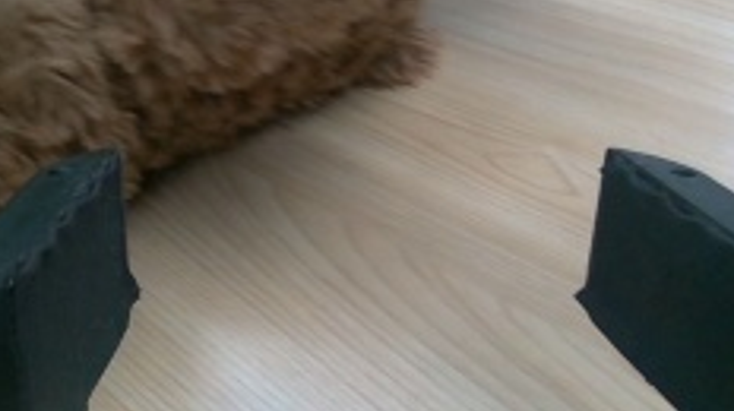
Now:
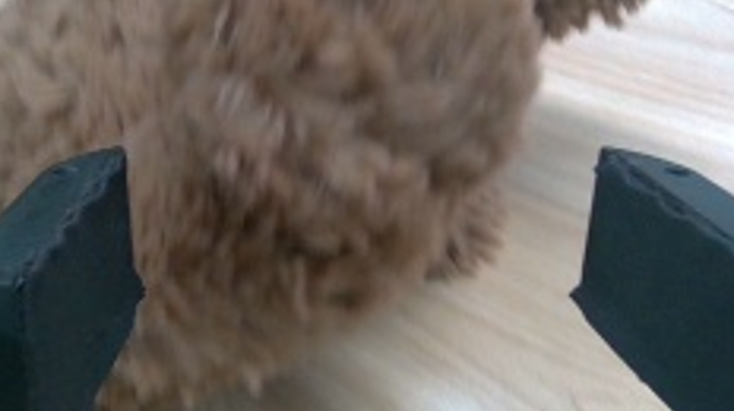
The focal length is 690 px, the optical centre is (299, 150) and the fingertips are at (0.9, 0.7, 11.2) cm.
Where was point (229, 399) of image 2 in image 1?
[220, 162]
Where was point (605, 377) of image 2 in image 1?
[514, 144]
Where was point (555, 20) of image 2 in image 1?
out of view
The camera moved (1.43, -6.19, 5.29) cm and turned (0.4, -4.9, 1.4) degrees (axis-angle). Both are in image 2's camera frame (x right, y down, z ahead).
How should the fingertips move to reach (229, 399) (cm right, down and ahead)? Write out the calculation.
Same point in image 1: (220, 162)
Lens distortion: small
With the camera's turn undone = (220, 162) rotated by (-0.4, 4.9, -1.4) degrees = (280, 168)
Shift in y = 168 - 399 = -231 px
Pixels from centre = 168 - 150 = 18 px
Depth = (focal length · move down - pixels from centre · move ahead) / shift = (690 · (-6.19) - 18 · 5.29) / (-231) = (-4271.1 - 95.22) / (-231) = -4366.32 / (-231) = 18.9 cm
Right of the camera = (x - centre x) · depth / focal length = (229 - 299) · 18.9 / 690 = -1.9 cm
Down from the camera = (y - centre y) · depth / focal length = (399 - 150) · 18.9 / 690 = 6.8 cm
Offset = (right, down, depth) - fingertips = (-1.9, 6.8, 18.9) - (0.9, 0.7, 11.2) = (-2.8, 6.1, 7.7) cm
If I closed now, would that point be between the fingertips? no
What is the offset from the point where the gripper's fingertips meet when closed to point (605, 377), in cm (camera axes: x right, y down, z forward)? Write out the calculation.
Same point in image 1: (514, 144)
Lens distortion: small
With the camera's turn undone = (514, 144) rotated by (-0.4, 4.9, -1.4) degrees = (580, 143)
Shift in y = 143 - 377 = -234 px
Pixels from centre = 143 - 150 = -7 px
Depth = (focal length · move down - pixels from centre · move ahead) / shift = (690 · (-6.19) - (-7) · 5.29) / (-234) = (-4271.1 - (-37.03)) / (-234) = -4234.07 / (-234) = 18.1 cm
Right of the camera = (x - centre x) · depth / focal length = (605 - 299) · 18.1 / 690 = 8.0 cm
Down from the camera = (y - centre y) · depth / focal length = (377 - 150) · 18.1 / 690 = 6.0 cm
Offset = (right, down, depth) - fingertips = (8.0, 6.0, 18.1) - (0.9, 0.7, 11.2) = (7.1, 5.3, 6.9) cm
If I closed now, would that point be between the fingertips? no
